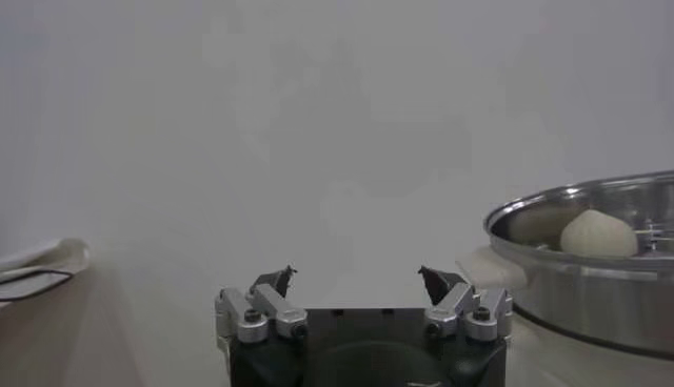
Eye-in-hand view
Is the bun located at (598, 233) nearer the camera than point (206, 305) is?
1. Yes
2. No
1
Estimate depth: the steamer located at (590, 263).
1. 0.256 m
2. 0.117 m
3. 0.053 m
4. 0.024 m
1
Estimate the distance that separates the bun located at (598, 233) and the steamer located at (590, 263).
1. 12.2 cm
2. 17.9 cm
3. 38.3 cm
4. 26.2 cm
2
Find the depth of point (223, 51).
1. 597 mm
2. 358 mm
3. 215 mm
1
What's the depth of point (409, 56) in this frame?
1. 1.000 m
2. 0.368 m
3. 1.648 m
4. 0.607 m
4
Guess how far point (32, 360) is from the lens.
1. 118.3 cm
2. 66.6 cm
2
